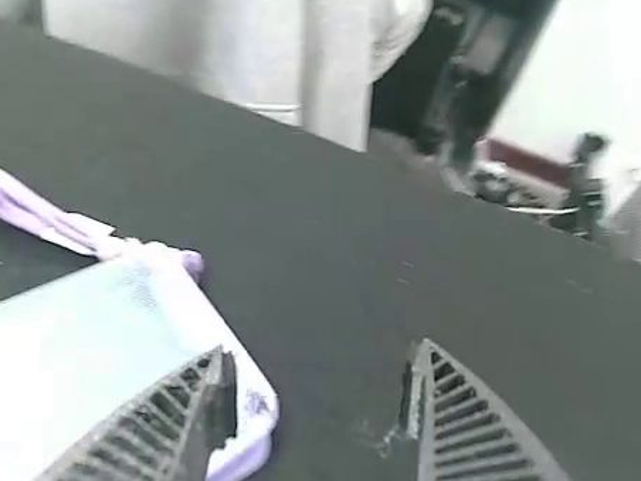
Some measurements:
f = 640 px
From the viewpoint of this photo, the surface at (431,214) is 430 millimetres away.
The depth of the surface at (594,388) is 368 millimetres.
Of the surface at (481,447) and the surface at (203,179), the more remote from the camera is the surface at (203,179).
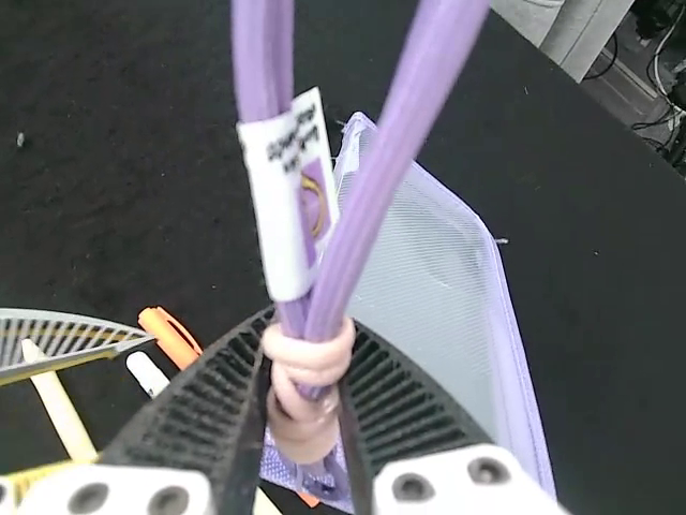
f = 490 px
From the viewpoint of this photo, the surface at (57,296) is 272 millimetres away.
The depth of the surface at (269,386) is 111 millimetres.
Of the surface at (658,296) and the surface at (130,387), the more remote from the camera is the surface at (658,296).
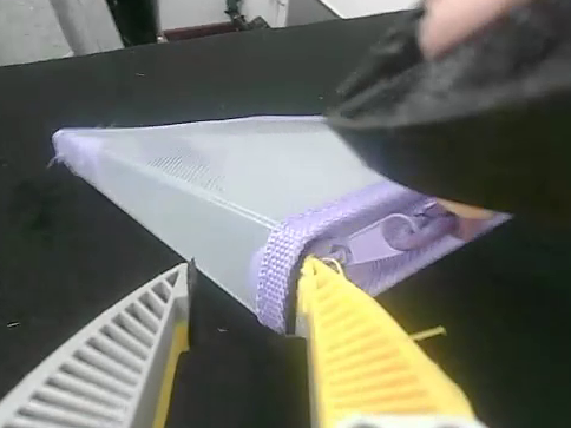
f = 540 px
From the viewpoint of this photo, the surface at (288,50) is 421 millimetres away.
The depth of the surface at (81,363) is 90 millimetres.
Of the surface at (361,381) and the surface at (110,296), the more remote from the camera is the surface at (110,296).
